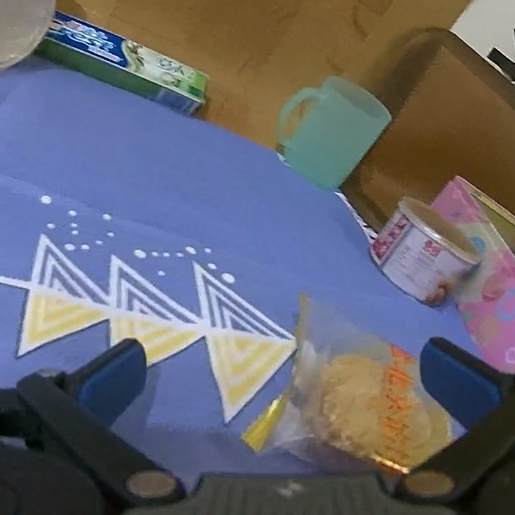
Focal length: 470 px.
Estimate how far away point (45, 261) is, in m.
0.17
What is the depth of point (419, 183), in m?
0.59
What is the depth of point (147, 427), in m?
0.14
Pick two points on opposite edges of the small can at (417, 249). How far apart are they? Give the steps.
Real size: about 7.6 cm
Endpoints: (385, 225), (459, 281)
Size in the image = sqrt((459 - 385)^2 + (281 - 225)^2) = 93 px
